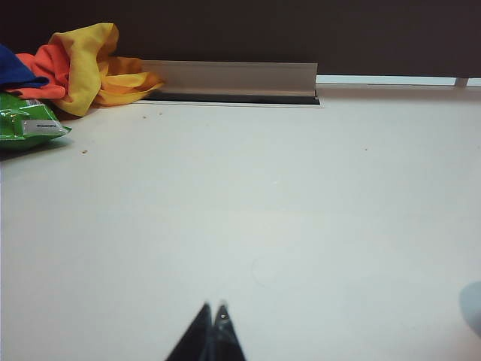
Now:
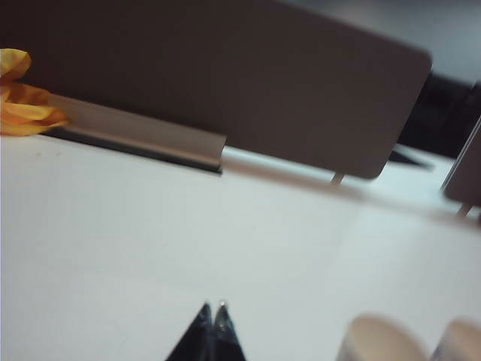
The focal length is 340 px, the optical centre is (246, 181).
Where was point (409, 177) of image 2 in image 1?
out of view
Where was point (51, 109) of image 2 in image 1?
[145, 74]
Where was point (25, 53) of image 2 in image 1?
[112, 25]
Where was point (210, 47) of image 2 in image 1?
out of view
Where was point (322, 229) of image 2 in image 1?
[449, 143]
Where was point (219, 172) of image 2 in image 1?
[317, 103]
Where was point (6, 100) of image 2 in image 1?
[107, 74]
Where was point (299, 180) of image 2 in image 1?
[412, 96]
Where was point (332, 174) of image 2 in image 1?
[453, 79]
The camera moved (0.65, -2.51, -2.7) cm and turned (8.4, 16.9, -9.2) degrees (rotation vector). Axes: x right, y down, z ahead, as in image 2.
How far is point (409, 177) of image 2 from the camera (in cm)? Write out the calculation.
Match in image 1: out of view, so can't triangulate
Depth by eye ≈ 117.6 cm
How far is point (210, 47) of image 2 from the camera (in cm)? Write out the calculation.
Match in image 1: out of view, so can't triangulate
Depth by eye ≈ 70.7 cm
